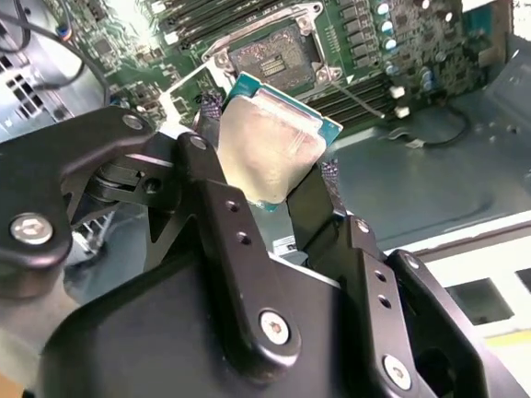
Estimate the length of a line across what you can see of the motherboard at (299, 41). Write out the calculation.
Physical size: about 32.9 cm
Opposite edges: (75, 41), (490, 41)
Size in pixels = 490 - 75 = 415 px
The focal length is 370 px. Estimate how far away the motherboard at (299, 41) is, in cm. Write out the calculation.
Depth = focal length * physical size / size in pixels = 370 * 32.9 / 415 = 29.3 cm
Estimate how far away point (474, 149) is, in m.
0.262
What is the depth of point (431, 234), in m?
0.223
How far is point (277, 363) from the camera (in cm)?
5.7
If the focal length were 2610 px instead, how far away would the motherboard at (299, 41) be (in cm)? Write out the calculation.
Depth = focal length * physical size / size in pixels = 2610 * 32.9 / 415 = 206.9 cm
